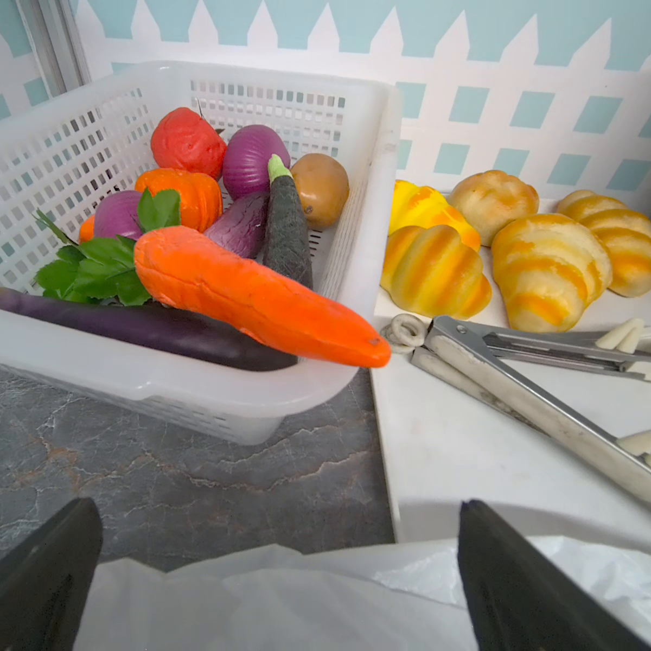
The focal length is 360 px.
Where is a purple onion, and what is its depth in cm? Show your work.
Position in the image: (256, 141)
Edges: (223, 167), (287, 151)
Span in the image = √((287 − 223)² + (167 − 151)²) = 66 px
True span ≈ 6.1 cm
Depth = focal length × true span ÷ span in the image = 360 × 6.1 ÷ 66 = 33.3 cm
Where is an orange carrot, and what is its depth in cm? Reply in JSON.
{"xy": [195, 276], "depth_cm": 14.7}
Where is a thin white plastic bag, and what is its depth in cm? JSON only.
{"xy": [397, 579], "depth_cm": 14.5}
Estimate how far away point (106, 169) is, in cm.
32.5
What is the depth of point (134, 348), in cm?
11.8
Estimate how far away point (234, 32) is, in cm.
35.7
